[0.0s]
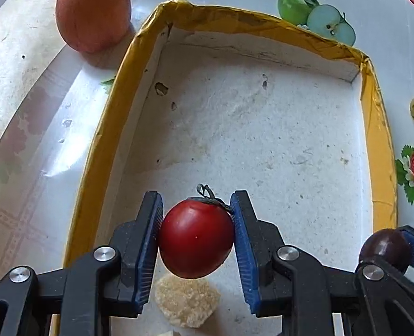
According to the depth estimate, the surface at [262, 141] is 0.212m from the camera.
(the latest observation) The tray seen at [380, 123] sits 0.191m from the camera.
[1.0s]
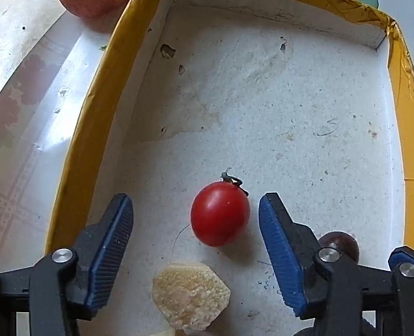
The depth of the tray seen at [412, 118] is 0.154m.
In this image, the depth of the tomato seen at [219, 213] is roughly 0.138m.
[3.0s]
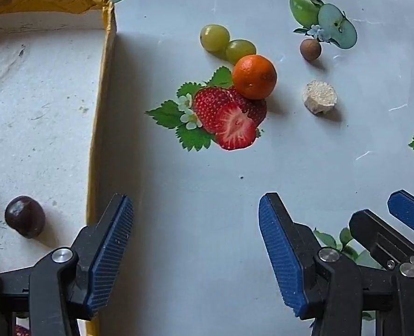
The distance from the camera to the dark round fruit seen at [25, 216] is 0.152m.
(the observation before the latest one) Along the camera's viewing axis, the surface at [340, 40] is 0.198m out.
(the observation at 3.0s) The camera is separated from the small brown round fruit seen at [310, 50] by 0.242m.
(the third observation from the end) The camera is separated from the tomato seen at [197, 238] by 0.102m.
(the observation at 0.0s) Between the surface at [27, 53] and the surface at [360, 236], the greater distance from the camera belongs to the surface at [27, 53].
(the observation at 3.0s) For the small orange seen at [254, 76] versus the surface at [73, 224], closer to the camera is the surface at [73, 224].
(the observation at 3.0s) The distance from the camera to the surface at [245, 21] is 0.252m.
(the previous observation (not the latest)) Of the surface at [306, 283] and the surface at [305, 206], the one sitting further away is the surface at [305, 206].
